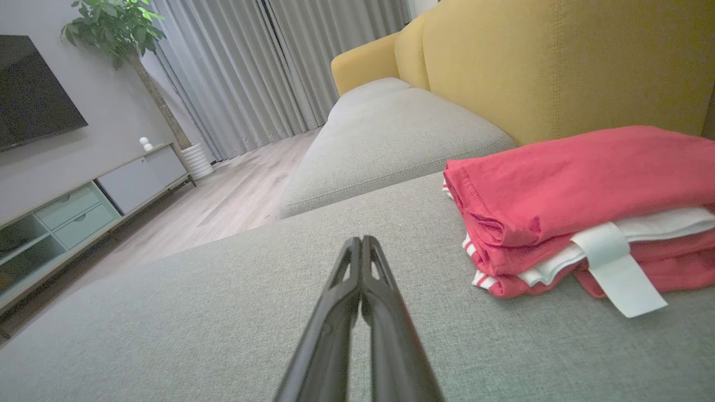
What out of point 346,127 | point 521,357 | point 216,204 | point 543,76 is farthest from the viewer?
point 216,204

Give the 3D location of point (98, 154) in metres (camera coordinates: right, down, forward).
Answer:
(-2.200, -0.577, 2.247)

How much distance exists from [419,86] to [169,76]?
3.34m

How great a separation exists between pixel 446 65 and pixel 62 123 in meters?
2.71

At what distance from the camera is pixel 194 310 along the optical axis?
0.29 meters

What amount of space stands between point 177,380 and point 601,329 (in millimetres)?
302

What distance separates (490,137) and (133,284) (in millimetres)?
695

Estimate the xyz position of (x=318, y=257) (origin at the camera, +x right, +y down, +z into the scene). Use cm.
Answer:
(-4.3, 3.7, 29.7)

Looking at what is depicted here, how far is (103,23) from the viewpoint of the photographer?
2.26 metres

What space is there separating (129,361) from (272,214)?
1.29 metres

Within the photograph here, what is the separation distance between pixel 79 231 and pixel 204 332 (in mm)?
2205

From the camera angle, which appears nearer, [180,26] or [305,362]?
[305,362]

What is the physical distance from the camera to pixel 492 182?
0.765ft

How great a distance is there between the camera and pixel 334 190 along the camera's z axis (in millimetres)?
599

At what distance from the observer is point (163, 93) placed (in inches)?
125.61

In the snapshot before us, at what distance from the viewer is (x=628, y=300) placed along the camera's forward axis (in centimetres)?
15.2

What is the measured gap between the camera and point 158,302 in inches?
13.02

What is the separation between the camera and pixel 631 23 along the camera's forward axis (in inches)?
15.14

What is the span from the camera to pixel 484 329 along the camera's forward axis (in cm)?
17.5

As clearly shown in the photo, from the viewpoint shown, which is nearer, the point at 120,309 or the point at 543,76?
the point at 120,309

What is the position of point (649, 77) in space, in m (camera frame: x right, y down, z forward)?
(0.473, -0.237, 0.418)

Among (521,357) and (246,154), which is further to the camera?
(246,154)

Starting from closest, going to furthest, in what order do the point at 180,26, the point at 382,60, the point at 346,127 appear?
the point at 346,127 < the point at 382,60 < the point at 180,26
